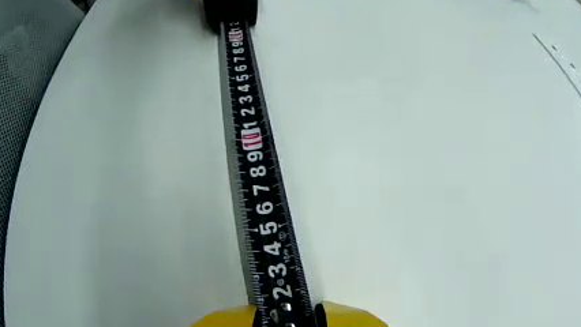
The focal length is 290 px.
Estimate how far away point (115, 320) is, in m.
0.12
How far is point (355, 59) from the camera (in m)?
0.20
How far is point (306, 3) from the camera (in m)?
0.24
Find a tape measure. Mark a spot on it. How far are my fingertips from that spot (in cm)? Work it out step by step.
Where the fingertips would meet: pixel (289, 303), depth: about 12.5 cm
Tape measure: pixel (265, 228), depth: about 13.8 cm
Ahead = object depth - fingertip depth = 13.8 - 12.5 = 1.3 cm
Right of the fingertips: about -1.1 cm
Down from the fingertips: about -3.4 cm
Distance = sqrt(ahead^2 + right^2 + down^2) = sqrt(1.3^2 + (-1.1)^2 + (-3.4)^2) = 3.8 cm
